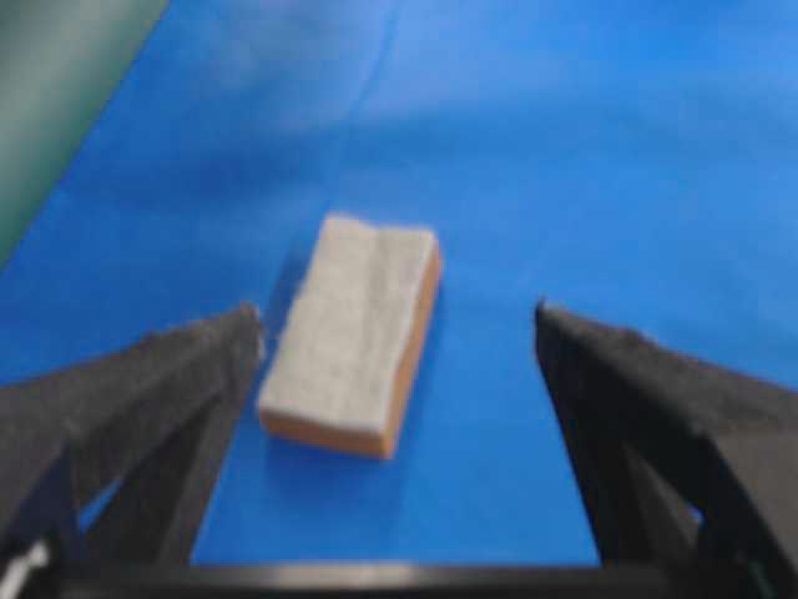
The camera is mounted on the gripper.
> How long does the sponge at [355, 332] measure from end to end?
3.8 inches
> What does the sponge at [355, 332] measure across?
2.3 inches
